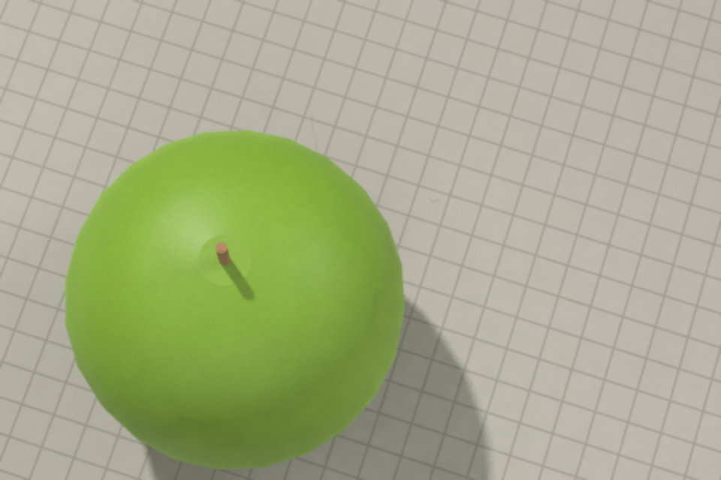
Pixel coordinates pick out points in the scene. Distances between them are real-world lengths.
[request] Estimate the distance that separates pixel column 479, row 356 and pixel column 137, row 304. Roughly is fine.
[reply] My estimate is 11 cm.
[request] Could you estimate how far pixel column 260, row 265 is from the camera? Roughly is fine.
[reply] Somewhere near 37 cm.
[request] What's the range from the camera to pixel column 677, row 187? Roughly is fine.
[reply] I'd estimate 45 cm.
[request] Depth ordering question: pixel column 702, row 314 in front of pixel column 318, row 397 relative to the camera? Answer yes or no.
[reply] No
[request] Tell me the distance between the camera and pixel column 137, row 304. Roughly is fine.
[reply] Maybe 37 cm.
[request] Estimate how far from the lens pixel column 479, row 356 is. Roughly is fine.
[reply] It's about 44 cm away.
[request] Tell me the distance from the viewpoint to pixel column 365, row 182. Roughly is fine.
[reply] Roughly 45 cm from the viewpoint.
